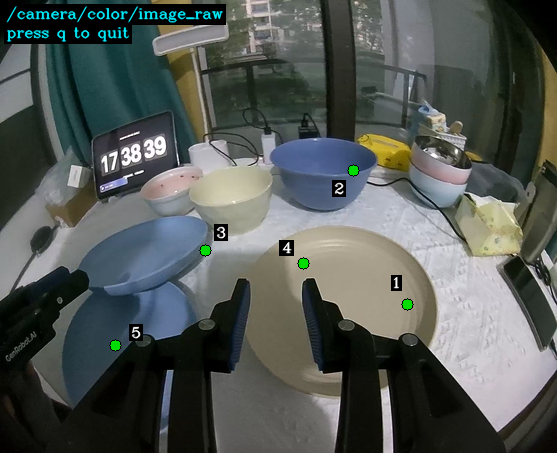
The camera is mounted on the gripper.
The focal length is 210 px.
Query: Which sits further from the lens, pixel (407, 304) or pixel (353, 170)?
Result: Pixel (353, 170).
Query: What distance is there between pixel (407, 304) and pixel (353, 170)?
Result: 24.2 cm.
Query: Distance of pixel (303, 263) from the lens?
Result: 24.8 cm.
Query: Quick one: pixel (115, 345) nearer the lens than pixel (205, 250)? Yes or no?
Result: Yes.
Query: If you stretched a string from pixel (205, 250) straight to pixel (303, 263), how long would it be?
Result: 13.4 cm.
